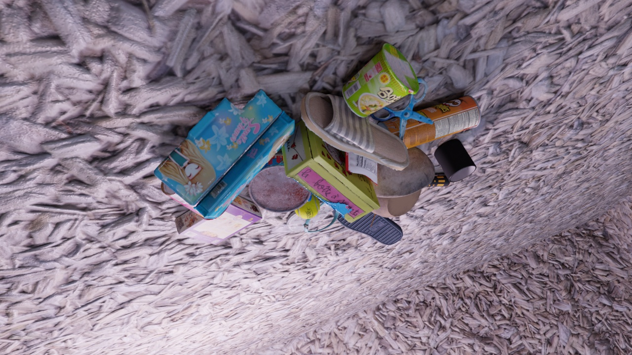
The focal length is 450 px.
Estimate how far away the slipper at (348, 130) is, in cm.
84.9
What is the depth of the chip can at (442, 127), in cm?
99.7
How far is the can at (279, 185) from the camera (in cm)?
95.3
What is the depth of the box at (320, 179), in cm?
90.9
